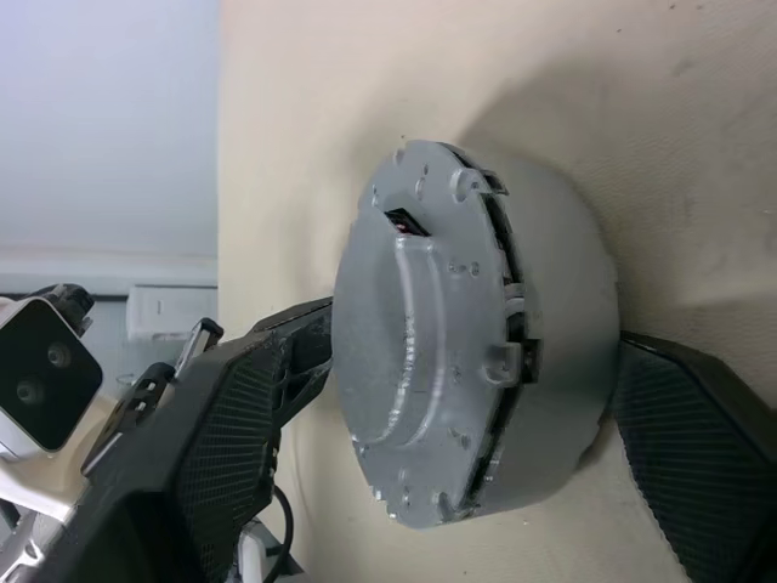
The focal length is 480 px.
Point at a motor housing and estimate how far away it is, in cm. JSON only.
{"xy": [554, 329], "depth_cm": 7.8}
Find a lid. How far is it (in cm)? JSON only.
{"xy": [402, 351], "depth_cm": 9.6}
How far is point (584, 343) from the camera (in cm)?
8.2
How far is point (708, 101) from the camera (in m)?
0.080
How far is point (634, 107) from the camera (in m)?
0.093
